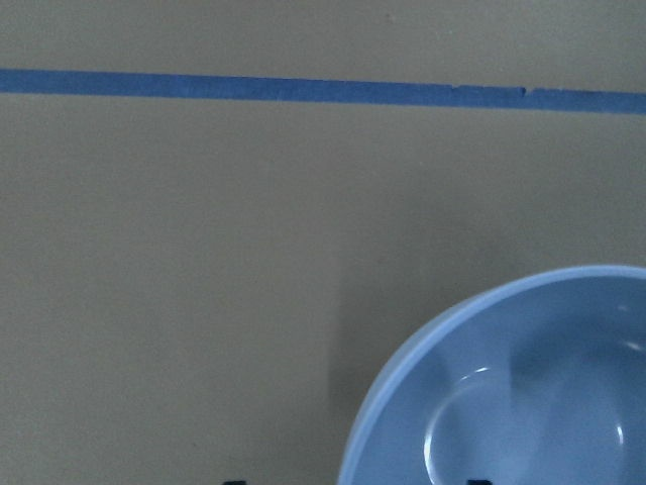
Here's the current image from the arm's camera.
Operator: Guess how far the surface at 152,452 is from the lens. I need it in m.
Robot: 0.187 metres from the camera.
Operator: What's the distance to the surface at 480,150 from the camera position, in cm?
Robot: It's roughly 19.9 centimetres from the lens.
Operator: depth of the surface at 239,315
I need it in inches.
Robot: Approximately 7.5 inches.
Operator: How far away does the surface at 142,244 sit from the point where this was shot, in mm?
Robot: Somewhere near 189 millimetres.
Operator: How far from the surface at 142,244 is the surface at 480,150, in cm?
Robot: About 14.6 centimetres, straight-line.
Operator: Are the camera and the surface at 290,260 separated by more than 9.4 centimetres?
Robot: yes
